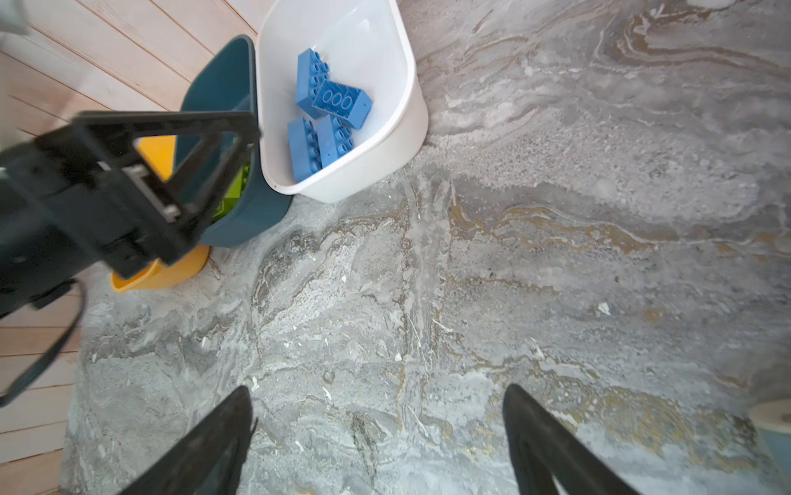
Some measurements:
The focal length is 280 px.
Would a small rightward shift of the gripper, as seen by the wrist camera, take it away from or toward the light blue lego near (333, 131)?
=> away from
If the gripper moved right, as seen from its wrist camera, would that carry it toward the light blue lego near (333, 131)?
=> no
